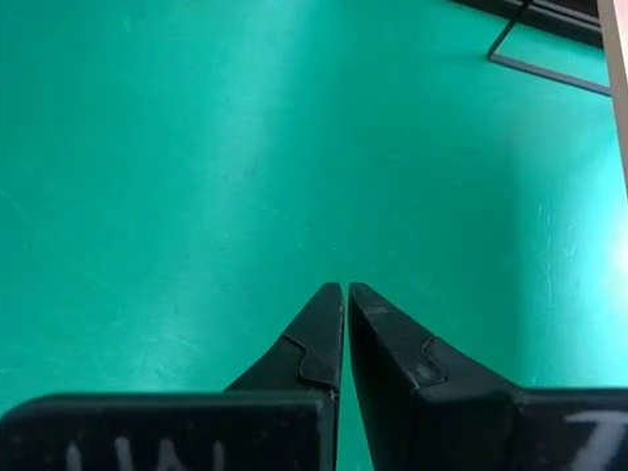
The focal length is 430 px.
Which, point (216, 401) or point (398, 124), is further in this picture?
point (398, 124)

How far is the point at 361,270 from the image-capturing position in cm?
32.8

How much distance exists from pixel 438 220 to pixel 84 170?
28.1 cm

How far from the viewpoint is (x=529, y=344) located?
0.333 meters

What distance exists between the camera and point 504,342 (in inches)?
12.98

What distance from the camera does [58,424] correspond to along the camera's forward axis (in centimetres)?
3.5

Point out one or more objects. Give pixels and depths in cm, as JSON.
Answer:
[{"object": "green mat", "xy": [344, 236], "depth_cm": 33.6}]

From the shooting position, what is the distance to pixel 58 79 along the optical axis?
338 mm

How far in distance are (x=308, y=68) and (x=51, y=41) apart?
0.217 metres

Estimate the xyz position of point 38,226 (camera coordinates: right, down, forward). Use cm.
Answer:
(-19.0, -0.6, 29.2)

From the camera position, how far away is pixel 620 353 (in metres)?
0.344

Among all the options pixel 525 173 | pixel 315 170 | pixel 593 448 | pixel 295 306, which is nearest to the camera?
pixel 593 448

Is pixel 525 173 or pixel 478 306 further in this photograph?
pixel 525 173

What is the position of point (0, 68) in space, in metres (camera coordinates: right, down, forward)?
(-0.247, -0.131, 0.332)

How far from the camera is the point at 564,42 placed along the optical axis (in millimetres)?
477

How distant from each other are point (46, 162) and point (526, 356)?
39.0cm

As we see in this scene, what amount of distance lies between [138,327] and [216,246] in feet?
0.250

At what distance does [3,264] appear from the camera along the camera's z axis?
279 mm
